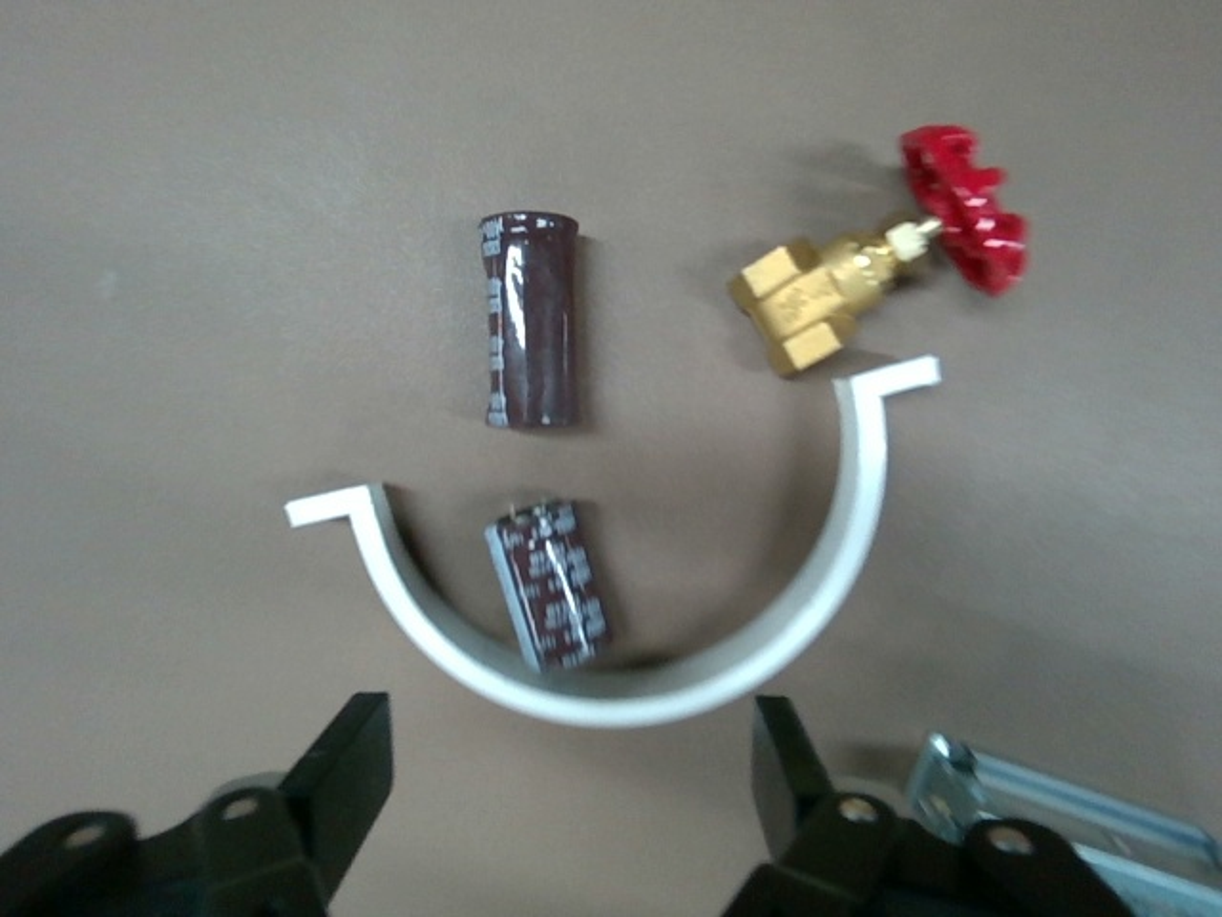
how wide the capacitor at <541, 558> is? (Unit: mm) I'd say 27 millimetres.
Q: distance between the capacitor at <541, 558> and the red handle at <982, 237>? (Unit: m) ~0.151 metres
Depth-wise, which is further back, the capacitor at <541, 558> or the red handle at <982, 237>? The capacitor, by depth.
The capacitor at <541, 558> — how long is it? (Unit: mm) I'd guess 51 millimetres.
